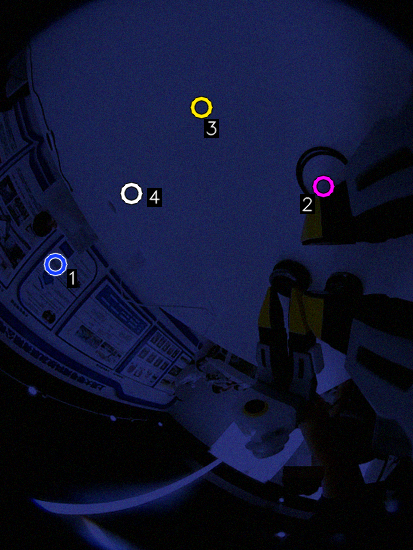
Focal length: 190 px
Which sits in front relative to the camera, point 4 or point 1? point 4
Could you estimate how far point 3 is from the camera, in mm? 111 millimeters
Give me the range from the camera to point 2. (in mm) 104 millimeters
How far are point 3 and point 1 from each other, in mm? 2174 millimeters
